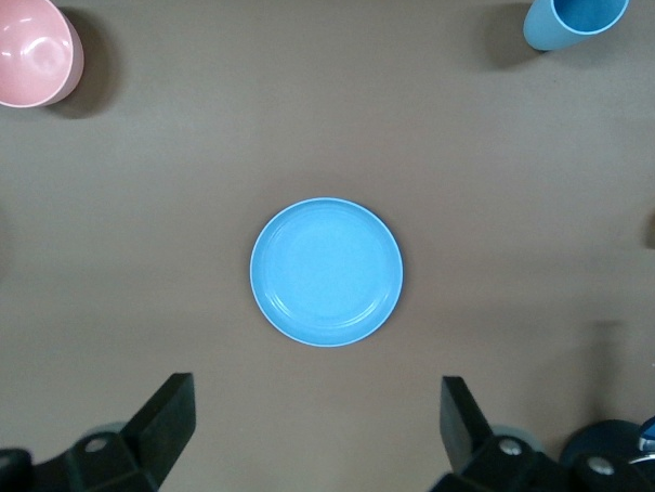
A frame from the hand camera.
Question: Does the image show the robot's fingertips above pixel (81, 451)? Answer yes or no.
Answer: yes

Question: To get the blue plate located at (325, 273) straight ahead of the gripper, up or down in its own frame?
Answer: down

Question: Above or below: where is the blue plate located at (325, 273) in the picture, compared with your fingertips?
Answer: above

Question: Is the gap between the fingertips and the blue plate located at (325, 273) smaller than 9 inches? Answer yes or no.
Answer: no

